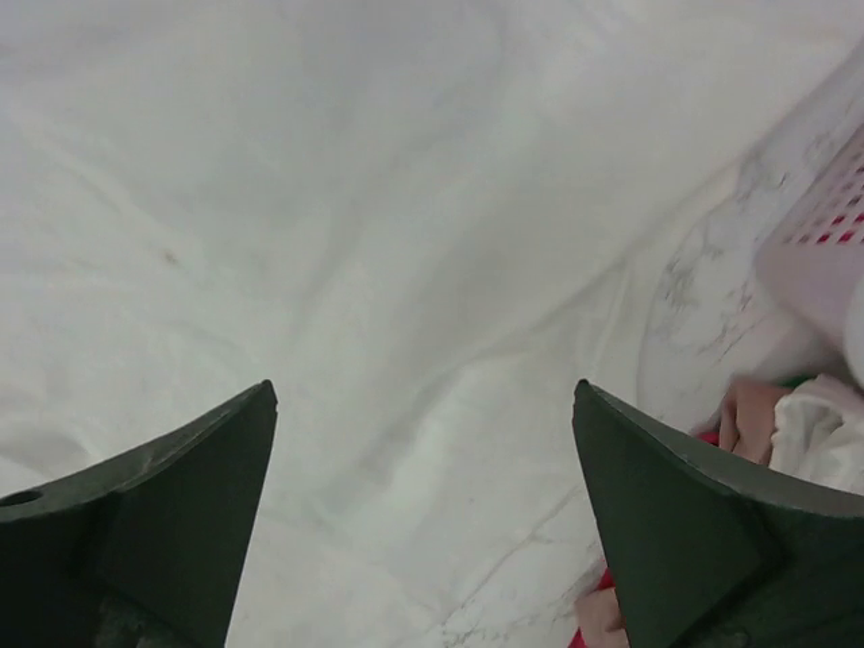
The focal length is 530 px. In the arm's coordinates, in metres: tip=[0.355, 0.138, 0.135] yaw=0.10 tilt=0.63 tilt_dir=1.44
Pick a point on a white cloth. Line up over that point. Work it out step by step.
White cloth: at (817, 442)
Spot straight below the gripper: (384, 304)
Gap right in the image: about 0.226 m
Gap up in the image: about -0.075 m
Image right, in the arm's axes = (cos(yaw), sin(yaw)) = (cos(0.10), sin(0.10)) = (0.995, 0.100)
Image up, in the arm's axes = (-sin(yaw), cos(yaw)) = (-0.100, 0.995)
Move = gap right * image right + gap up * image up = 0.226 * (0.995, 0.100) + (-0.075) * (-0.100, 0.995) = (0.232, -0.052) m
Goal = tip + move = (0.355, 0.138) + (0.232, -0.052) = (0.587, 0.086) m
Distance to move = sqrt(0.232^2 + (-0.052)^2) = 0.238 m
Already lined up (within 0.02 m)? 0.238 >= 0.02, so no
